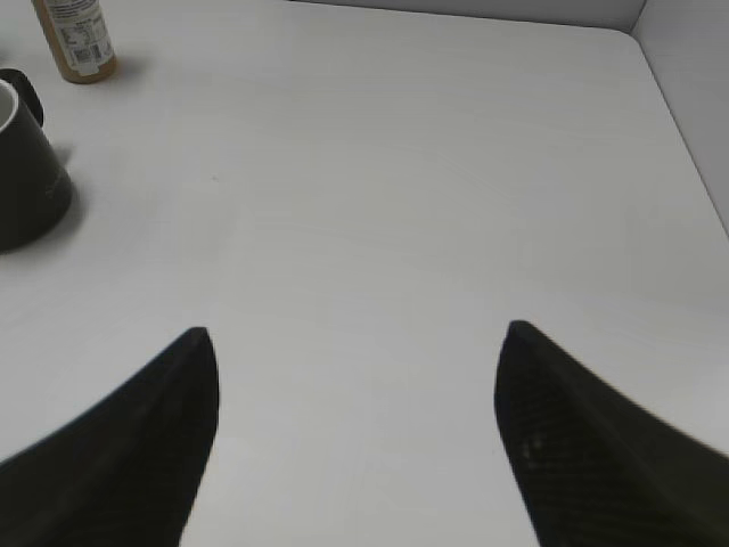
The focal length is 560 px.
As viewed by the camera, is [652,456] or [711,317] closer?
[652,456]

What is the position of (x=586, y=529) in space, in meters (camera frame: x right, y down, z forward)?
(0.032, 0.040, 0.082)

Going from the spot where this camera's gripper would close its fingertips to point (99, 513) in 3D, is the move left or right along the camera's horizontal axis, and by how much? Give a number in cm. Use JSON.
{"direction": "left", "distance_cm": 3.1}

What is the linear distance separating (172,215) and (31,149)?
9.9cm

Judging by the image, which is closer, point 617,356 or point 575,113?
point 617,356

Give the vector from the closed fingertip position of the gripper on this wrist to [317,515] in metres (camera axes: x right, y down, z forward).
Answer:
(-0.025, 0.114, 0.177)

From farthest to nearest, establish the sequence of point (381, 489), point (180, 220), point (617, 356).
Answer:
point (180, 220) > point (617, 356) > point (381, 489)

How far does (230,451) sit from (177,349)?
23.5 cm

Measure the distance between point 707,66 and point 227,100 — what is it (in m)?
0.42

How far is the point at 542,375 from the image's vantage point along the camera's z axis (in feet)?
0.32

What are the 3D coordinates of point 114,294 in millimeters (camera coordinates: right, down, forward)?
(-168, 28, 375)

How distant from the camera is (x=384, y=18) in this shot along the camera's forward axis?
0.61 m

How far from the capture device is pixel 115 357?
0.35 m

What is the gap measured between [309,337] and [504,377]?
258mm

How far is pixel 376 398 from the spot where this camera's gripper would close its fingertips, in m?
0.23

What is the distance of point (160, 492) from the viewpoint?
8.9 cm

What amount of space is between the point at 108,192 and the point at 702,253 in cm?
45.5

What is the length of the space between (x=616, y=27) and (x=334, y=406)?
0.54 meters

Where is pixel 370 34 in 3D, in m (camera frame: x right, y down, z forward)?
(0.004, -0.230, 0.593)

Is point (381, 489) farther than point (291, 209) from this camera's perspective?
No

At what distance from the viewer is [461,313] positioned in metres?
0.38

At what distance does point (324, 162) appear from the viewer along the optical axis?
0.47 metres

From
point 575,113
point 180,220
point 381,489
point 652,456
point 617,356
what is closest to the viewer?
point 652,456

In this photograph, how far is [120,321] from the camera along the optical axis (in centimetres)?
36.3

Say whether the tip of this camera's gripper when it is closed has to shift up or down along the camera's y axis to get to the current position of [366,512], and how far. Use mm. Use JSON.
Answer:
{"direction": "down", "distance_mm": 113}

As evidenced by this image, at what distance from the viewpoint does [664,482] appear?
0.07 m

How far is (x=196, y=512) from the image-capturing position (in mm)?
296
